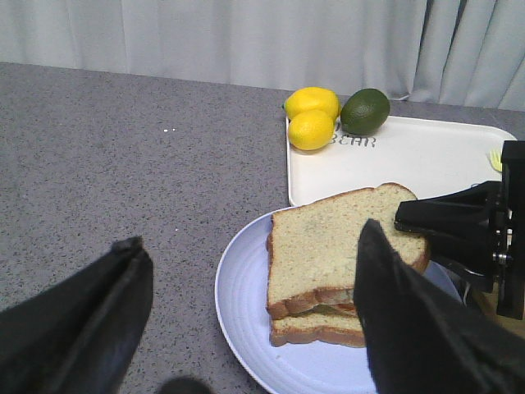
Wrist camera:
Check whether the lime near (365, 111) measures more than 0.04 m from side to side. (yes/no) yes
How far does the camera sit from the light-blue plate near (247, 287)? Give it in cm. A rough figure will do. 38
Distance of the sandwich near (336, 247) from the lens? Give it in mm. 352
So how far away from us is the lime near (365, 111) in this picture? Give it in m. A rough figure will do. 0.61
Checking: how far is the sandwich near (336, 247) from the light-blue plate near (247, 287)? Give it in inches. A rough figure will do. 4
